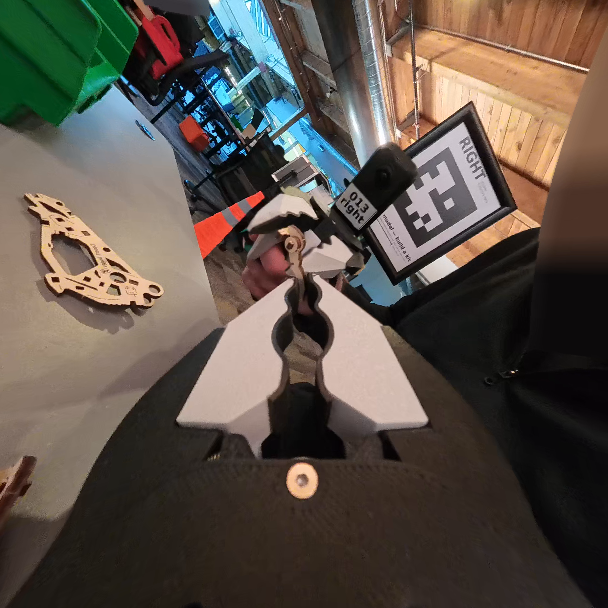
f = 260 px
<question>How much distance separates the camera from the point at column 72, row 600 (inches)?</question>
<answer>1.4 in</answer>
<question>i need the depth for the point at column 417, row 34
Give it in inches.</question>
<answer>128.2 in</answer>
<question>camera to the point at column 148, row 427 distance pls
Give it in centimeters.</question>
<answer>6.2 cm</answer>
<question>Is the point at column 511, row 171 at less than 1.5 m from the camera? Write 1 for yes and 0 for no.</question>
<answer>0</answer>
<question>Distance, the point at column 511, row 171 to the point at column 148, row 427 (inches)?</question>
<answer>179.9 in</answer>
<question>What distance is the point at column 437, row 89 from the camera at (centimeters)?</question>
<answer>348.3 cm</answer>
